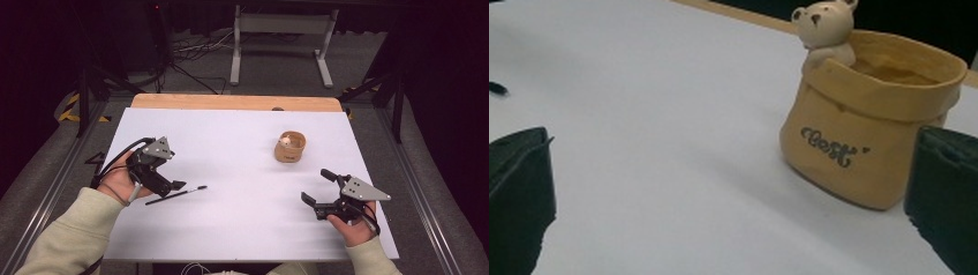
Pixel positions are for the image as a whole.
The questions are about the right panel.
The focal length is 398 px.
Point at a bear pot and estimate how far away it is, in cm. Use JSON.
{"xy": [872, 113], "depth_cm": 18.9}
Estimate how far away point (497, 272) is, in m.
0.067
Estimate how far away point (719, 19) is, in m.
0.531
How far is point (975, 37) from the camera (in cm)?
152.8
